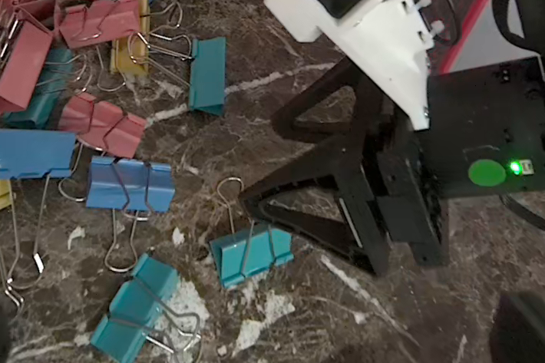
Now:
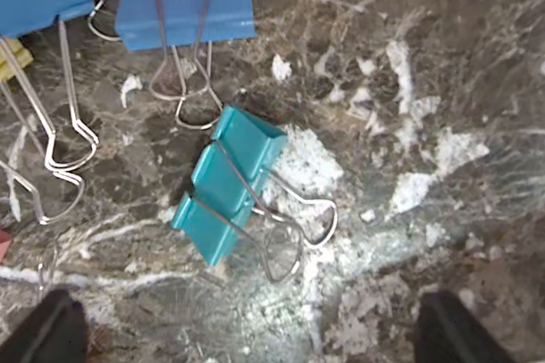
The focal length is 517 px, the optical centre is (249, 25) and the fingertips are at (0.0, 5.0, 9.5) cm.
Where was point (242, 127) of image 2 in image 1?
[154, 266]
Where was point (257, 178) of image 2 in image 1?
[159, 305]
